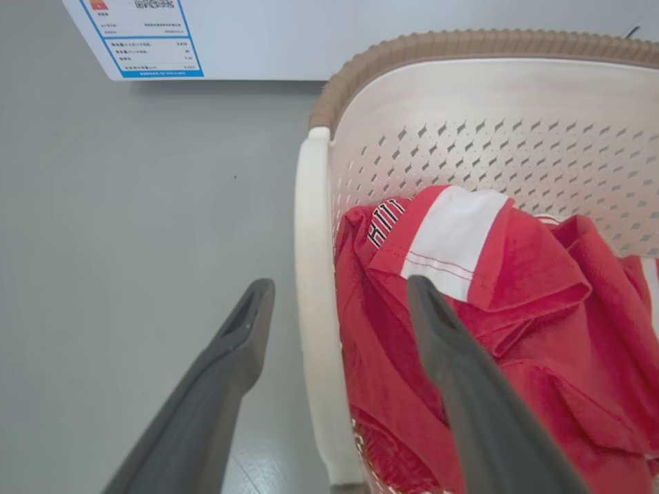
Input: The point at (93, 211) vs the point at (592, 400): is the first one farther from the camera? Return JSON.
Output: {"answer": true}
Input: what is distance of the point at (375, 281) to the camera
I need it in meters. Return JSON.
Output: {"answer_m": 0.197}
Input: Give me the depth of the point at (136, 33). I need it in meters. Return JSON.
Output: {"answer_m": 0.236}
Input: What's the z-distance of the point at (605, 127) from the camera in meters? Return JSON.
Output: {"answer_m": 0.185}
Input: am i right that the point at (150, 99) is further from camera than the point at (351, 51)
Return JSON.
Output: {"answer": true}
